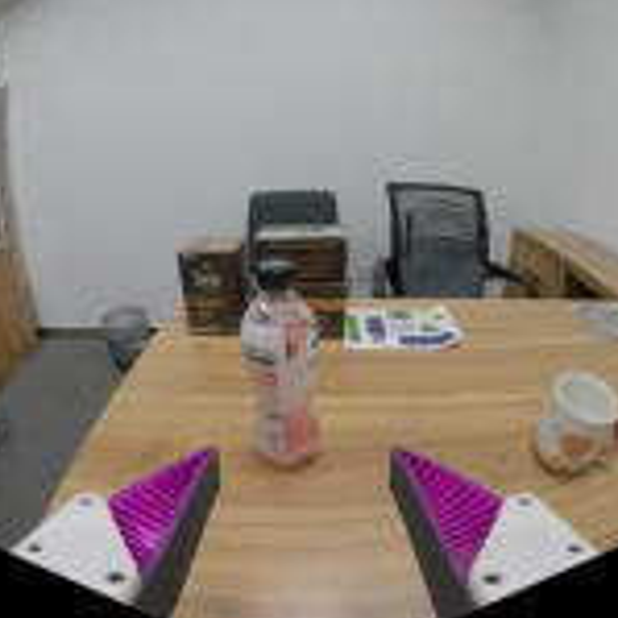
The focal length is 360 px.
> I'm trying to figure out if point 495,271 or point 450,134 is closer to the camera. Which?
Going with point 495,271.
> I'm trying to figure out if point 184,201 or point 342,31 is closer to the camera. Which?
Going with point 342,31.
> I'm trying to figure out if point 566,180 or point 566,354 is closer to the camera. Which?
Going with point 566,354.
> Give me the depth of point 450,89.
It's 1.43 m away.
> How far is point 450,134 to point 495,271?
About 0.74 m, straight-line.
